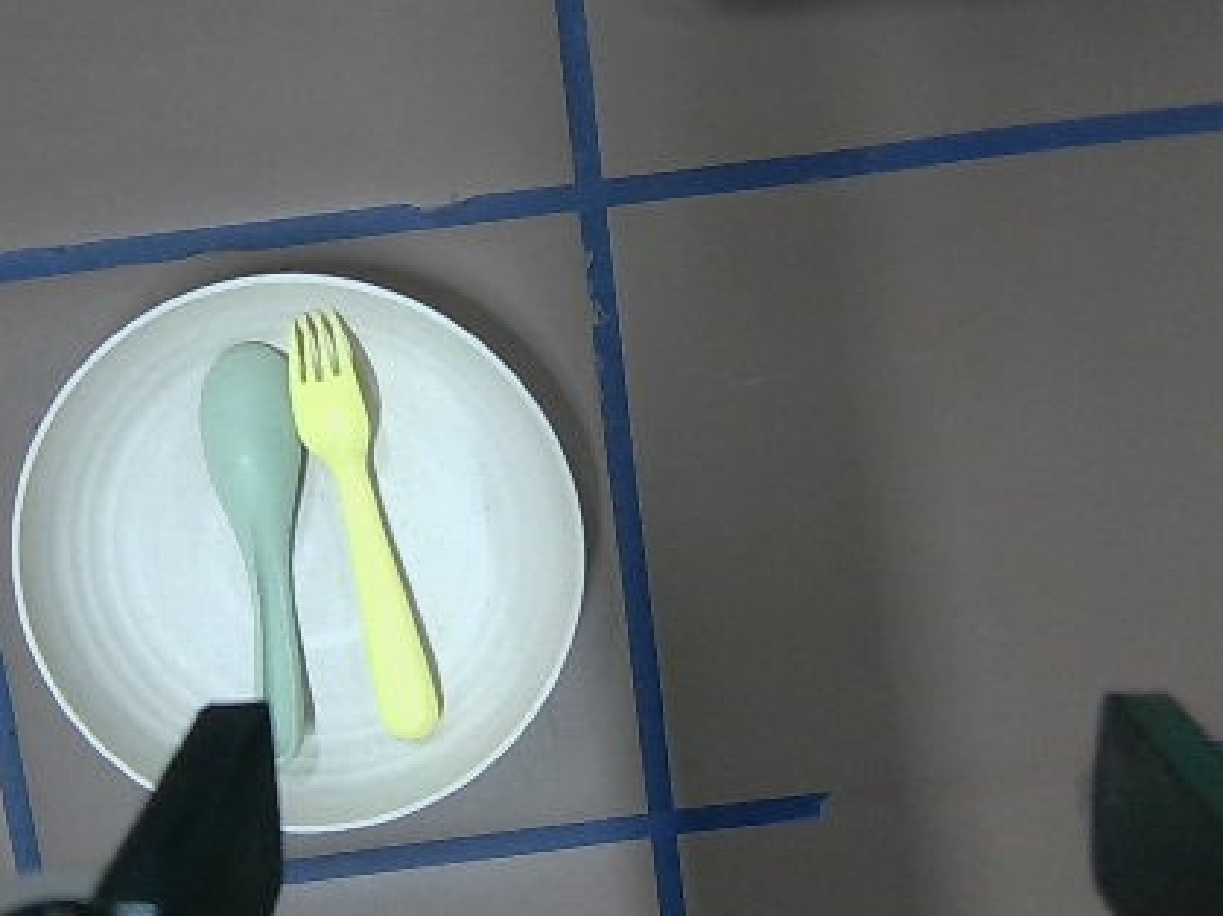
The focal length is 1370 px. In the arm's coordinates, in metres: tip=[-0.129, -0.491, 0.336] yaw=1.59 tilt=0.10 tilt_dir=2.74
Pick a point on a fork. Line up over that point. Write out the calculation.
Fork: pixel (322, 380)
Where the gripper would land: (600, 407)
Offset right in the image ≈ -0.096 m
Offset up in the image ≈ 0.012 m
Image right, in the arm's axes = (cos(yaw), sin(yaw)) = (cos(1.59), sin(1.59)) = (-0.019, 1.000)
Image up, in the arm's axes = (-sin(yaw), cos(yaw)) = (-1.000, -0.019)
Move = offset right × image right + offset up × image up = -0.096 × (-0.019, 1.000) + 0.012 × (-1.000, -0.019) = (-0.010, -0.096) m
New position = tip + move = (-0.129, -0.491) + (-0.010, -0.096) = (-0.139, -0.587) m
Distance to move = √((-0.010)² + (-0.096)²) = 0.097 m
Lined up before the move (within 0.02 m)? 0.097 ≥ 0.02, so no
